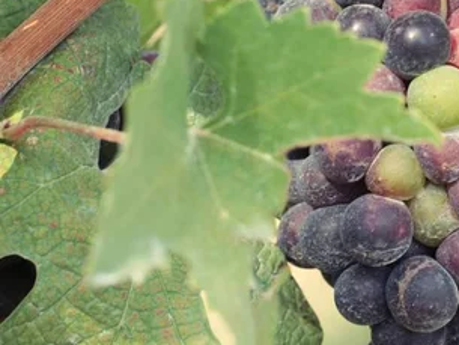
Question: Depth of the purple grape at [422, 294] from the viewer?
Answer: approximately 36.5 centimetres

Question: To grasp the grape at [318, 184], what opening width is needed?
Answer: approximately 1.6 centimetres

Question: In the real world, how wide is the purple grape at [422, 294]?
Answer: approximately 1.6 centimetres

